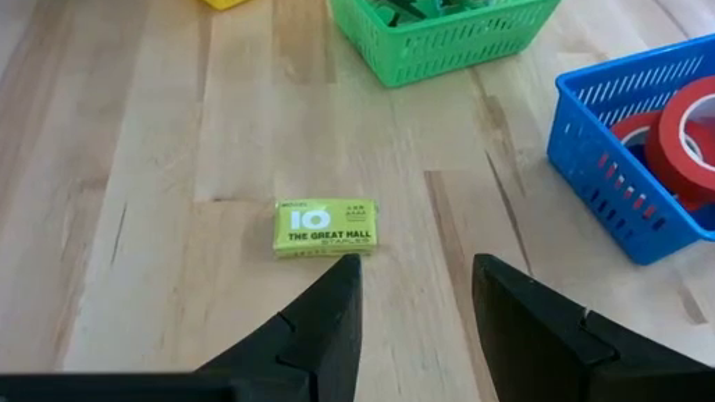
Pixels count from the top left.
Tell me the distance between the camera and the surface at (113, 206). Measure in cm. 24.9 cm
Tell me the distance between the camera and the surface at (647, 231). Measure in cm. 22.1 cm
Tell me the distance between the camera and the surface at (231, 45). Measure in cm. 33.2 cm
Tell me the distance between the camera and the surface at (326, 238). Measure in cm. 22.9 cm
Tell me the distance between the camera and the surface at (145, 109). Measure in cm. 29.1 cm
